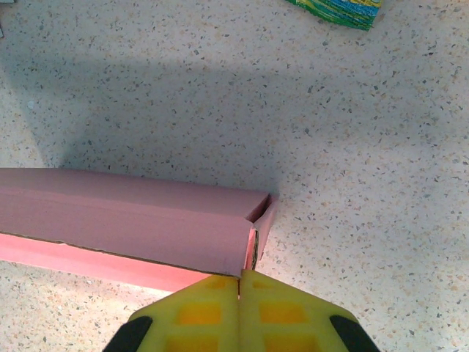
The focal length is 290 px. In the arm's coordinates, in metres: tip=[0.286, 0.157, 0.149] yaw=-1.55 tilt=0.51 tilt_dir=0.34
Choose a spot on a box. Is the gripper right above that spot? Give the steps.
Box: at (149, 232)
Where the gripper would land: (269, 225)
Error right in the picture ≈ -0.035 m
Error up in the picture ≈ 0.016 m (measured in the arm's xy plane; from this camera angle, the point appears below the landing spot)
Picture right, in the arm's axes = (cos(yaw), sin(yaw)) = (cos(-1.55), sin(-1.55)) = (0.021, -1.000)
Picture up, in the arm's axes = (-sin(yaw), cos(yaw)) = (1.000, 0.021)
Move = error right × picture right + error up × picture up = -0.035 × (0.021, -1.000) + 0.016 × (1.000, 0.021) = (0.015, 0.035) m
Goal = tip + move = (0.286, 0.157) + (0.015, 0.035) = (0.301, 0.192) m
Distance to move = √(0.015² + 0.035²) = 0.038 m
Lined up (within 0.02 m)? 0.038 ≥ 0.02, so no
